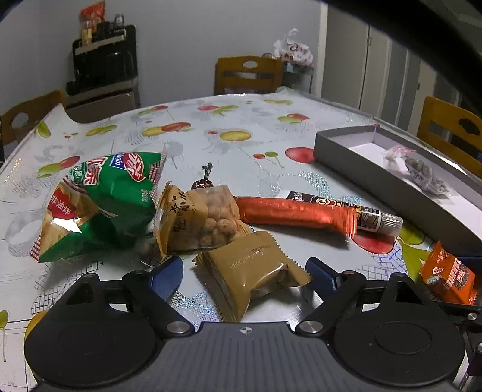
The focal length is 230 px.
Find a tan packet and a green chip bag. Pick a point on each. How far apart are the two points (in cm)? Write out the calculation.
Tan packet: pixel (251, 267), depth ≈ 13.7 cm
Green chip bag: pixel (102, 206), depth ≈ 14.0 cm
Gap in the image plane ≈ 11.4 cm
Depth gap = 14.0 - 13.7 = 0.3 cm
Straight-line distance = √(gap in the image plane² + depth gap²) = √(11.4² + 0.3²) = 11.4 cm
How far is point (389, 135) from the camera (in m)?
0.361
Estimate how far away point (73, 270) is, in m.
0.151
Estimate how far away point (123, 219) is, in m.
0.145
